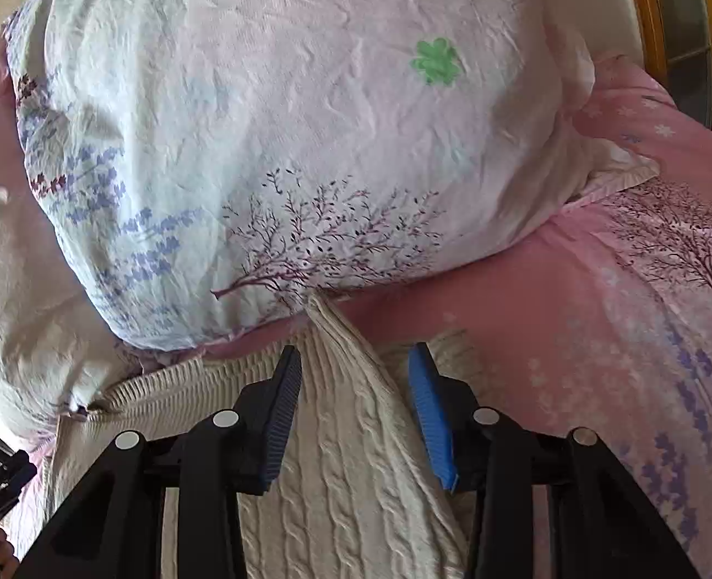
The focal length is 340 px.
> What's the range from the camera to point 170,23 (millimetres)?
113mm or so.
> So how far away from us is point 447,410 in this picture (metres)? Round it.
Close to 0.08m.
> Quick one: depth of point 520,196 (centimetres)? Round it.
Roughly 17cm from the viewpoint.
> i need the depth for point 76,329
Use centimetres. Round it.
Maybe 24cm.
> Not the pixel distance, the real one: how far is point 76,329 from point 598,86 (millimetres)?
It comes to 581mm.
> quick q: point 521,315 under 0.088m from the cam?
No.
